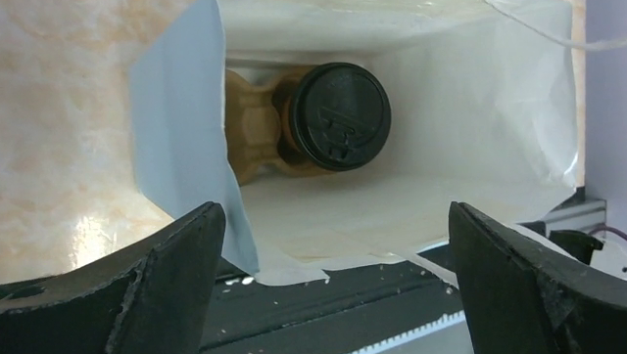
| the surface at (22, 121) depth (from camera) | 33.5 centimeters |
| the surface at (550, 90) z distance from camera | 27.3 centimeters |
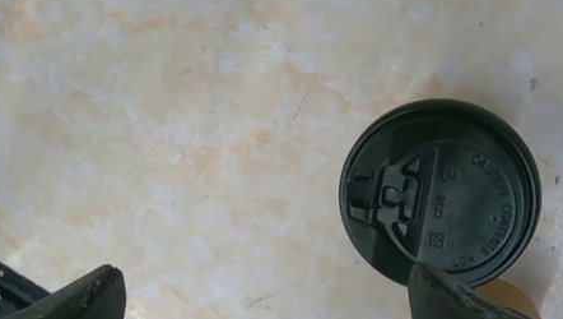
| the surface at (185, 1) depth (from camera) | 38.3 centimeters |
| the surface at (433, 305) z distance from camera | 12.5 centimeters |
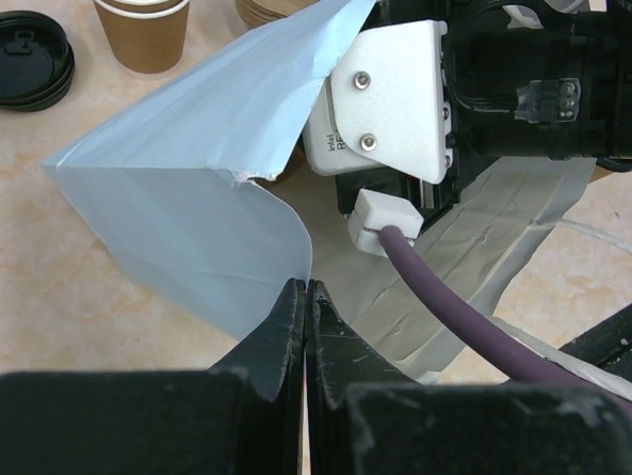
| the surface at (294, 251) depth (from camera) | 13.8 centimeters |
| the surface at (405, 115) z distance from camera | 15.0 centimeters |
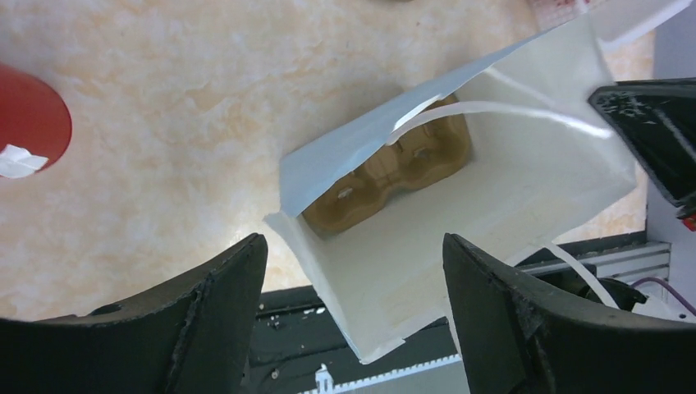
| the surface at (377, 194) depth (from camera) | 40.7 centimeters |
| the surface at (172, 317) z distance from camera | 7.4 centimeters |
